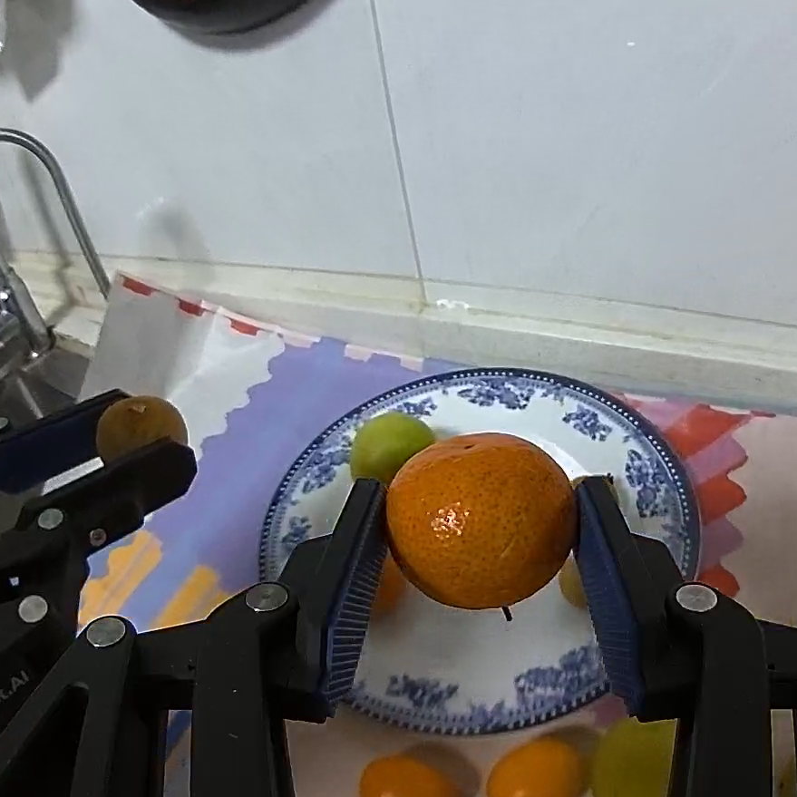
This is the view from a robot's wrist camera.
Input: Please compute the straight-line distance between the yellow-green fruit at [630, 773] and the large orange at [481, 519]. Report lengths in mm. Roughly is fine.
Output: 125
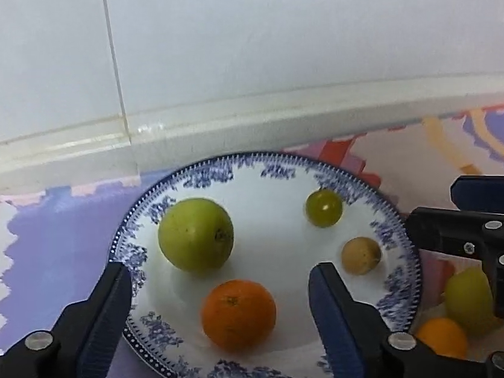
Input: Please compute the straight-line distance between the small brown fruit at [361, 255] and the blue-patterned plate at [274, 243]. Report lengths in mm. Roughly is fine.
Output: 65
